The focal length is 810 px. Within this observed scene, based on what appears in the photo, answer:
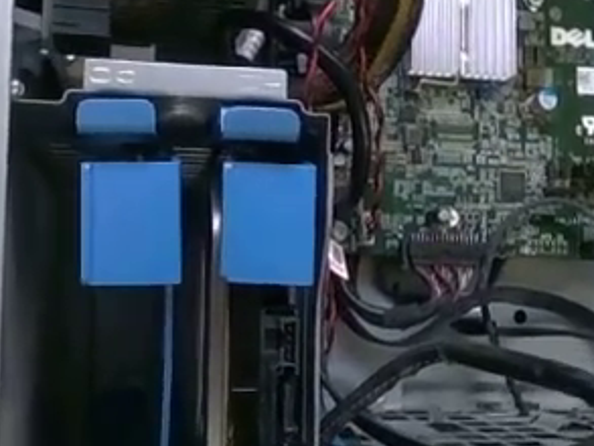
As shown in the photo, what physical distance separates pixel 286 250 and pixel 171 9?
0.438 ft

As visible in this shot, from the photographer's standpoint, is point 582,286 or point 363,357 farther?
point 582,286

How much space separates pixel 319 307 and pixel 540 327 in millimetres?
190

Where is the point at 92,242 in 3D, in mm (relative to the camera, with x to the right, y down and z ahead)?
(-43, 4, 165)

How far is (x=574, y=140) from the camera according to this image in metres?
0.340

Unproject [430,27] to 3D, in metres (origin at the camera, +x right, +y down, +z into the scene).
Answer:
(0.053, -0.077, 0.324)

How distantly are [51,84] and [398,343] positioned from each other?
18.9cm

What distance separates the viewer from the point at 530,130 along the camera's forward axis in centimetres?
33.5

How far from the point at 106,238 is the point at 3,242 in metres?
0.023

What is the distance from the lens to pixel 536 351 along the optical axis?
343 millimetres

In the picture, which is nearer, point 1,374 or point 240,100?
point 1,374

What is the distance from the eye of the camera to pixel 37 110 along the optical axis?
16.7 cm

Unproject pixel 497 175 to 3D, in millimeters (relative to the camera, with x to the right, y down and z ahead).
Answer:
(81, -19, 330)

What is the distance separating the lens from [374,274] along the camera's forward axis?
1.060 feet

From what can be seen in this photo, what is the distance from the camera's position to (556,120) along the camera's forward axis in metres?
0.338

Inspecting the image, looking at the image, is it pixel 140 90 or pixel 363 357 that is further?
pixel 363 357

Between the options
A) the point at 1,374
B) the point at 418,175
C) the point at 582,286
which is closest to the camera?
the point at 1,374

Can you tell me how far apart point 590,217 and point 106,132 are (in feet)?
0.738

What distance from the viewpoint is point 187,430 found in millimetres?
193

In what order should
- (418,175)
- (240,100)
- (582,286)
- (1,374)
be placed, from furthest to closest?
(582,286)
(418,175)
(240,100)
(1,374)

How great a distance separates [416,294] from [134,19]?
0.150 meters

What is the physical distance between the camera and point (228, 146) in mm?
174

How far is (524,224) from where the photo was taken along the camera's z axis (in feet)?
1.088
